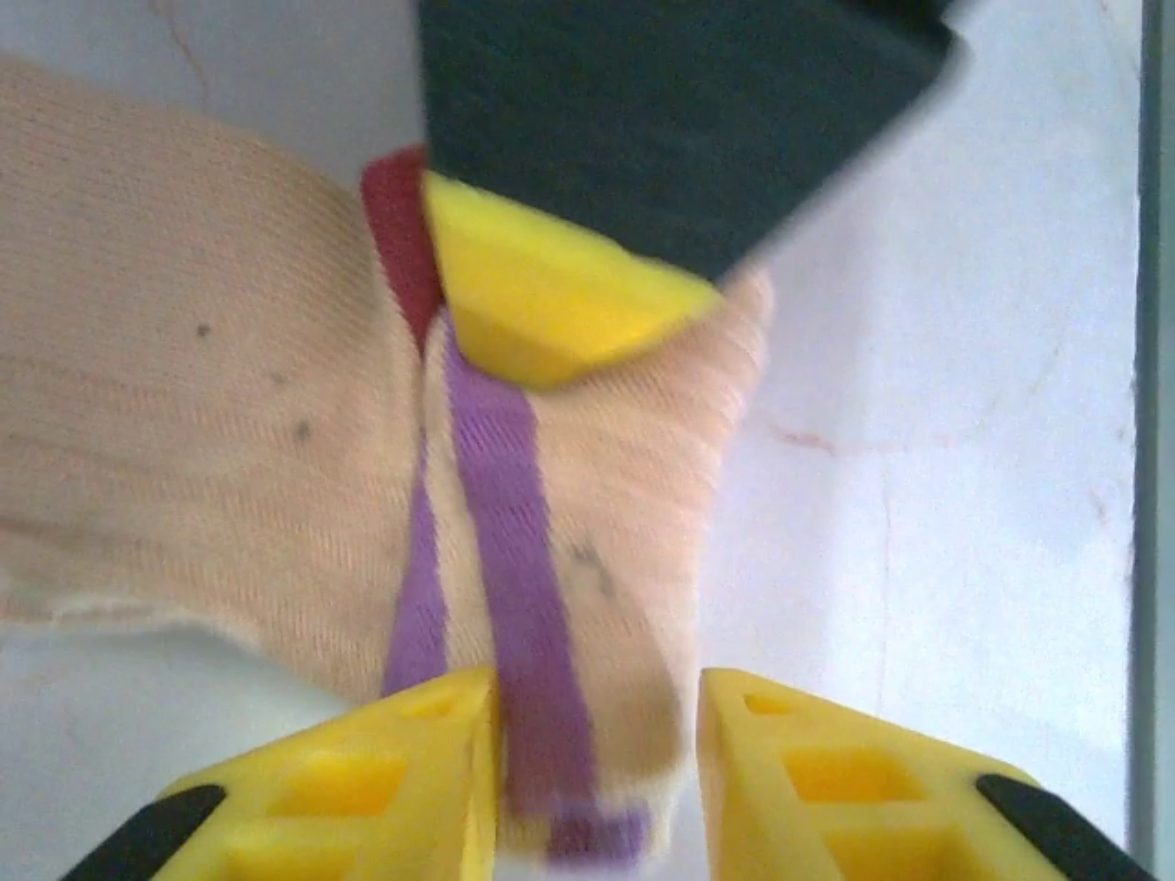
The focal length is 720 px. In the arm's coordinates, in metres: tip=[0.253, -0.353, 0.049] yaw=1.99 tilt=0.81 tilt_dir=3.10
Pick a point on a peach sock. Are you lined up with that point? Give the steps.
Peach sock: at (608, 494)
Spot straight below the gripper: (596, 707)
Error right in the image ≈ 0.002 m
Error up in the image ≈ 0.029 m
Image right, in the arm's axes = (cos(yaw), sin(yaw)) = (cos(1.99), sin(1.99)) = (-0.407, 0.913)
Image up, in the arm's axes = (-sin(yaw), cos(yaw)) = (-0.913, -0.407)
Move = error right * image right + error up * image up = 0.002 * (-0.407, 0.913) + 0.029 * (-0.913, -0.407) = (-0.027, -0.010) m
Target = tip + move = (0.253, -0.353) + (-0.027, -0.010) = (0.226, -0.363) m
Distance to move = sqrt((-0.027)^2 + (-0.010)^2) = 0.029 m
Lined up (within 0.02 m)? 0.029 >= 0.02, so no
